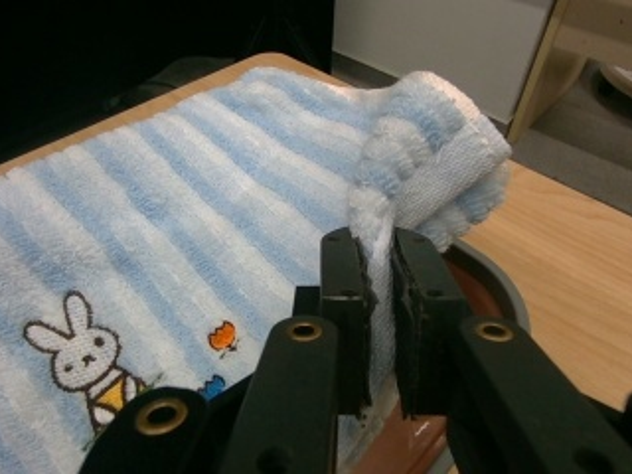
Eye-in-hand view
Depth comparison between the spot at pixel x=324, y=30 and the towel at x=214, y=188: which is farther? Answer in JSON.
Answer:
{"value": "spot at pixel x=324, y=30"}
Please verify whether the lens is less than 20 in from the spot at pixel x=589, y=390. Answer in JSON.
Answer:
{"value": true}
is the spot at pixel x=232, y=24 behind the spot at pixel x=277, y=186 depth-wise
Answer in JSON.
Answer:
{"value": true}
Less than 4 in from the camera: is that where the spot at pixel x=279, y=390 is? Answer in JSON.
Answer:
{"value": true}
